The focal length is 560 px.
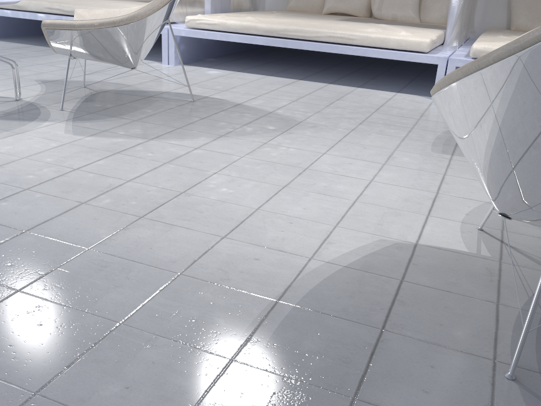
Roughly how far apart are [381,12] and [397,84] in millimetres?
1399

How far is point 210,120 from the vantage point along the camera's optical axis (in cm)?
297

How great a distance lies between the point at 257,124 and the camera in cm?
294

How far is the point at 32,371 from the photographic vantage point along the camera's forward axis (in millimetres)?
1076

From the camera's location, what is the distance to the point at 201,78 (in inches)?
163

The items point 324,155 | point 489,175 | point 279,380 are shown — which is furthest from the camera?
point 324,155

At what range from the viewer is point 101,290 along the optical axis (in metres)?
1.36

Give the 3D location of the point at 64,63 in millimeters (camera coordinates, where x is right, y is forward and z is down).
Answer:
(-1615, 4370, -1094)

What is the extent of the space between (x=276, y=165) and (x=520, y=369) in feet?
4.50

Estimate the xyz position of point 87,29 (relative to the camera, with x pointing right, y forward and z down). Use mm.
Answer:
(-899, 2741, -853)

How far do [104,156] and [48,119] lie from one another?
69 centimetres

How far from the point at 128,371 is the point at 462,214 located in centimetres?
131

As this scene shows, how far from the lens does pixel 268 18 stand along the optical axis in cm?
465

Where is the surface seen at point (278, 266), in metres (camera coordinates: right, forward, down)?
(0.02, 1.52, 0.17)

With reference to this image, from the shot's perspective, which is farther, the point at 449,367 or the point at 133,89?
the point at 133,89

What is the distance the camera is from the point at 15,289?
1.34m

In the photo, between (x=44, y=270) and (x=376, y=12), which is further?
(x=376, y=12)

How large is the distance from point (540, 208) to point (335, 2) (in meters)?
4.84

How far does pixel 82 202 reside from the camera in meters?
1.85

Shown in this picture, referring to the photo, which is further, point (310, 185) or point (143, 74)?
point (143, 74)

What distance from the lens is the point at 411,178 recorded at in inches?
89.8

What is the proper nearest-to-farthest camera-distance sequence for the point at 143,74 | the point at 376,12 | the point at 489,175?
the point at 489,175
the point at 143,74
the point at 376,12

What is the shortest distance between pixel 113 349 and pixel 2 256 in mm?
534
